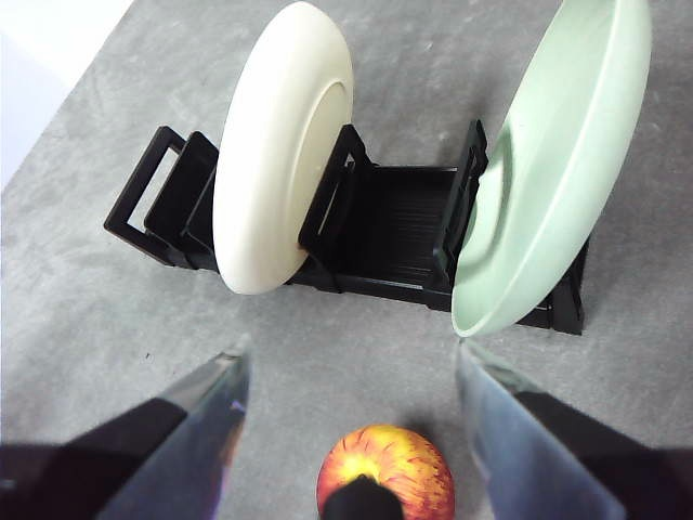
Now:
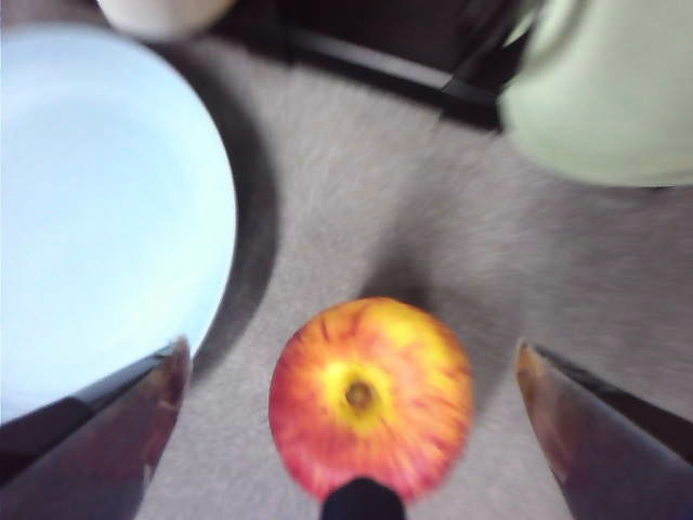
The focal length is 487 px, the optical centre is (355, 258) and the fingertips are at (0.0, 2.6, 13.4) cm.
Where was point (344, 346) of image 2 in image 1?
[353, 450]
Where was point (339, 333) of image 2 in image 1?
[351, 444]
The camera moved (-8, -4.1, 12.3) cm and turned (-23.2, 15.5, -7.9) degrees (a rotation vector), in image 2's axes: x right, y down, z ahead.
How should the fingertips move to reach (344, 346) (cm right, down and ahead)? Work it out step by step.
Same point in image 1: (353, 450)
Lens distortion: small
With the camera's turn undone = (353, 450) rotated by (23.2, -15.5, 7.9) degrees = (209, 236)
Shift in x = 209 - 344 = -135 px
Pixels from centre = 209 - 355 = -146 px
Depth = (focal length · move right - pixels from centre · move ahead) / shift = (487 · (-8) - (-146) · 12.3) / (-135) = (-3896 - (-1795.8)) / (-135) = -2100.2 / (-135) = 15.6 cm
Right of the camera = (x - centre x) · depth / focal length = (344 - 355) · 15.6 / 487 = -0.4 cm
Down from the camera = (y - centre y) · depth / focal length = (346 - 258) · 15.6 / 487 = 2.8 cm
From the fingertips = (right, down, depth) - fingertips = (-0.4, 2.8, 15.6) - (0.0, 2.6, 13.4) = (-0.4, 0.2, 2.2) cm
Between the fingers? no
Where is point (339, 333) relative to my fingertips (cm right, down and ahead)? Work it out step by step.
Same point in image 1: (351, 444)
Lens distortion: small
With the camera's turn undone = (351, 444) rotated by (23.2, -15.5, 7.9) degrees = (207, 230)
Shift in x = 207 - 339 = -132 px
Pixels from centre = 207 - 355 = -148 px
Depth = (focal length · move right - pixels from centre · move ahead) / shift = (487 · (-8) - (-148) · 12.3) / (-132) = (-3896 - (-1820.4)) / (-132) = -2075.6 / (-132) = 15.7 cm
Right of the camera = (x - centre x) · depth / focal length = (339 - 355) · 15.7 / 487 = -0.5 cm
Down from the camera = (y - centre y) · depth / focal length = (333 - 258) · 15.7 / 487 = 2.4 cm
From the fingertips = (right, down, depth) - fingertips = (-0.5, 2.4, 15.7) - (0.0, 2.6, 13.4) = (-0.5, -0.2, 2.3) cm
Between the fingers? no
